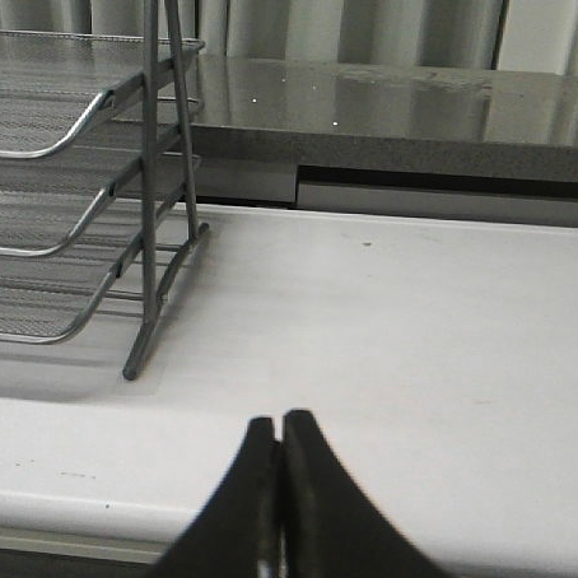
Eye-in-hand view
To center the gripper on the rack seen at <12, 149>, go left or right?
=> Left.
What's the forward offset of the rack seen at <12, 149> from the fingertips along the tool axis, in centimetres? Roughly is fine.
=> Approximately 27 centimetres.
